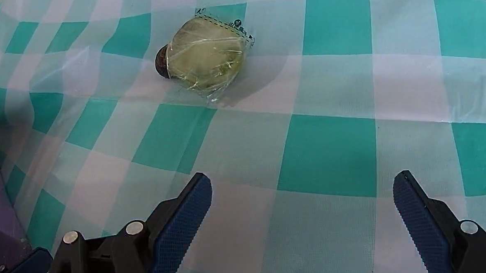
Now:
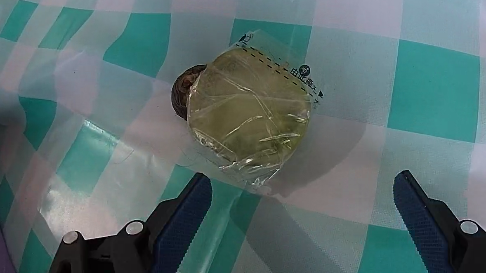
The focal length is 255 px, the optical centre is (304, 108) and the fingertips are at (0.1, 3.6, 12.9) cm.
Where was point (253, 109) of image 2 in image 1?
[207, 50]
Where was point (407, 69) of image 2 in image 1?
[314, 16]
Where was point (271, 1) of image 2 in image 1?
out of view
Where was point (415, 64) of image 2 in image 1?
[319, 12]
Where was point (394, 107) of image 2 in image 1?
[306, 41]
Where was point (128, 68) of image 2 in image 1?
[123, 55]
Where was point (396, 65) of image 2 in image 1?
[305, 15]
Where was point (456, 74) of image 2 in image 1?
[352, 12]
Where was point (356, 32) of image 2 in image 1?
[276, 0]
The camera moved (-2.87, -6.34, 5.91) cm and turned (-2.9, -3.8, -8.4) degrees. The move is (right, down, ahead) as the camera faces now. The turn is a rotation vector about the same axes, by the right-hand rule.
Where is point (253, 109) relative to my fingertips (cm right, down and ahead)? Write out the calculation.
Same point in image 1: (207, 50)
Lens distortion: too large to triangulate
Estimated depth ~ 12.0 cm
Right of the camera = (x - centre x) * depth / focal length = (253 - 304) * 12.0 / 255 = -2.4 cm
Down from the camera = (y - centre y) * depth / focal length = (109 - 108) * 12.0 / 255 = 0.0 cm
From the fingertips = (right, down, depth) - fingertips = (-2.4, 0.0, 12.0) - (0.1, 3.6, 12.9) = (-2.5, -3.6, -0.9) cm
Would closing now pinch that exact spot? no
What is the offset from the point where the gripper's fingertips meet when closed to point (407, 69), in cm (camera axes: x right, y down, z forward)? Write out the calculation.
Same point in image 1: (314, 16)
Lens distortion: small
Without the rotation = (314, 16) rotated by (2.9, 3.8, 8.4) degrees = (346, 4)
Shift in y = 4 - 69 = -65 px
Pixels from centre = 4 - 108 = -104 px
Depth = (focal length * move down - pixels from centre * move ahead) / shift = (255 * (-6.34) - (-104) * 5.91) / (-65) = (-1616.7 - (-614.64)) / (-65) = -1002.06 / (-65) = 15.4 cm
Right of the camera ~ 6.7 cm
Down from the camera ~ -2.5 cm
From the fingertips = (right, down, depth) - fingertips = (6.7, -2.5, 15.4) - (0.1, 3.6, 12.9) = (6.6, -6.1, 2.5) cm
Would closing now pinch that exact spot? no
